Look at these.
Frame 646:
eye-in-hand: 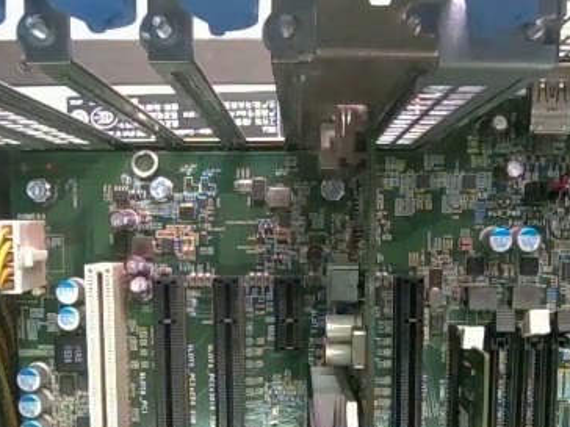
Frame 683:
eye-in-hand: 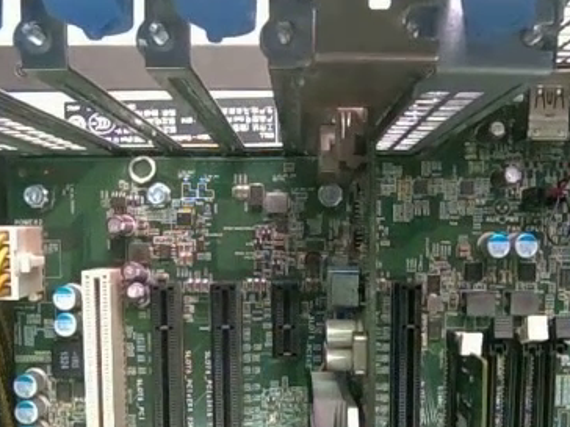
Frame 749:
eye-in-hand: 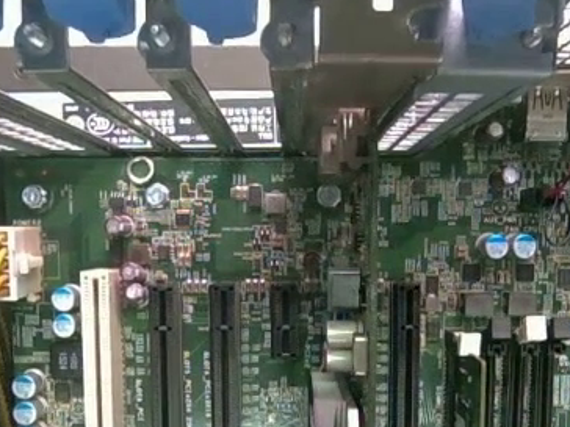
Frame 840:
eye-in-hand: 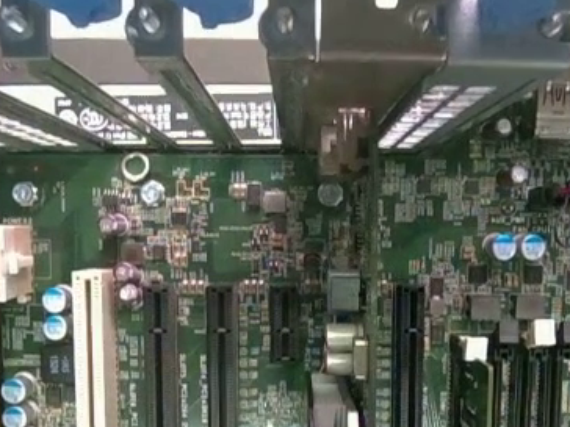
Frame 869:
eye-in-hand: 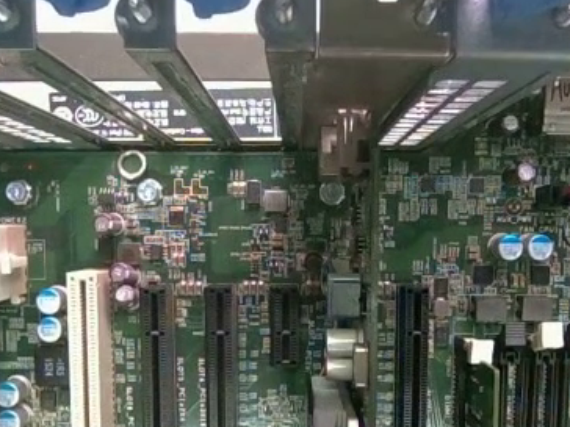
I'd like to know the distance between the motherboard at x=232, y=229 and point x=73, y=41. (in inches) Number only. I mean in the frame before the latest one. 4.4
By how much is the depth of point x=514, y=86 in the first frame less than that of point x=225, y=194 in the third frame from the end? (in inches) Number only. 3.7
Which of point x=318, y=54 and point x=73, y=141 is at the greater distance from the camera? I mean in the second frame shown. point x=73, y=141
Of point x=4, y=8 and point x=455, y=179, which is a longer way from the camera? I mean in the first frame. point x=455, y=179
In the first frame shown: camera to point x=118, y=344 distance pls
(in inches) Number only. 8.1
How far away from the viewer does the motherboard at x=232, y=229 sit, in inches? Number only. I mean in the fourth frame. 8.1
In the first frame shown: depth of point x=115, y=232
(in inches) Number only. 8.4
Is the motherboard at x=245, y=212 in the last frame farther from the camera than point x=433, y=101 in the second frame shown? yes
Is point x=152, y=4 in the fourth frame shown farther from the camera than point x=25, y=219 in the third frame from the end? no
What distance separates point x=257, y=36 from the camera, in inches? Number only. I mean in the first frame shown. 4.1
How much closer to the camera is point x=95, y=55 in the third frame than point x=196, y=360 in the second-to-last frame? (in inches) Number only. 3.8
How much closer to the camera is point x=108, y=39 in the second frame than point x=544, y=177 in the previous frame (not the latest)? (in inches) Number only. 3.9
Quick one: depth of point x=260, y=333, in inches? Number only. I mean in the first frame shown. 8.3
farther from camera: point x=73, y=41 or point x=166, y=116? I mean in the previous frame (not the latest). point x=166, y=116
